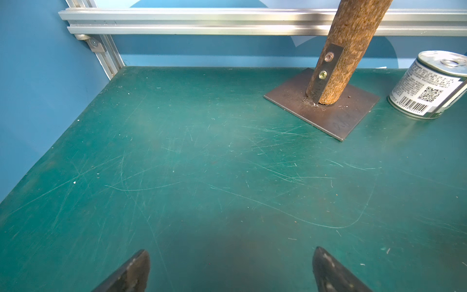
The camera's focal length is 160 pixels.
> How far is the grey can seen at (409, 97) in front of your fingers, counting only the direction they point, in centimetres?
Roughly 19.6 cm.
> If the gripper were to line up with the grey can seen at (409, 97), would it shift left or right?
Right.
